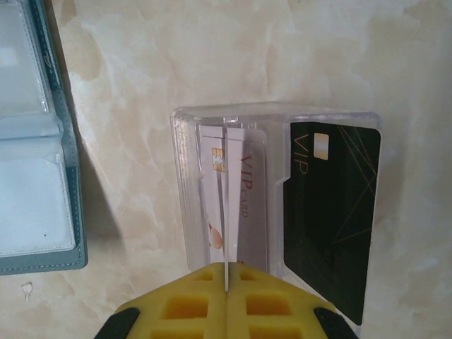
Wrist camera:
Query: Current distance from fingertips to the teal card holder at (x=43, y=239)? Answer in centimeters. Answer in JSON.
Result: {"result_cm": 11.9}
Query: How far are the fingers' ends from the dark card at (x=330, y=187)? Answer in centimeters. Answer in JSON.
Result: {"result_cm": 5.7}
